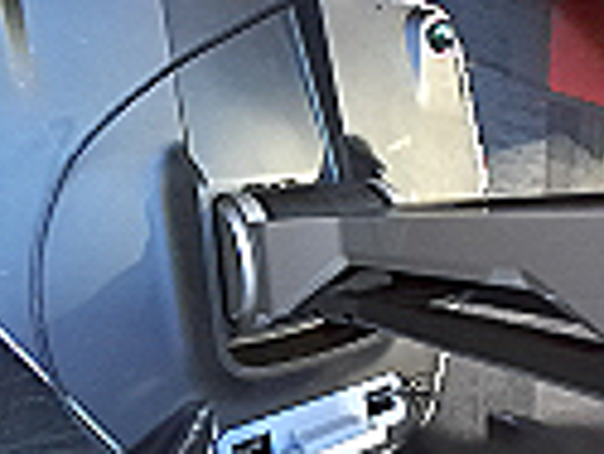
1. Point (181, 103) is how far from the camera in inches? Answer in JSON.
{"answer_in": 16.2}
2. Estimate the distance between the camera and point (369, 132). I need it in inches. Answer in JSON.
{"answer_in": 20.3}
3. Which is further off, point (384, 369) or point (277, 427)? Answer in JSON.
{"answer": "point (384, 369)"}
4. How far away does point (128, 190) sit from the point where this was shot in inches? Answer in JSON.
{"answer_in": 14.7}
5. Depth reading at point (258, 383) in inches? Answer in JSON.
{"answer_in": 16.9}
6. How far is point (287, 408) from me, looking through this camera in inches? Answer in JSON.
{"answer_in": 17.4}
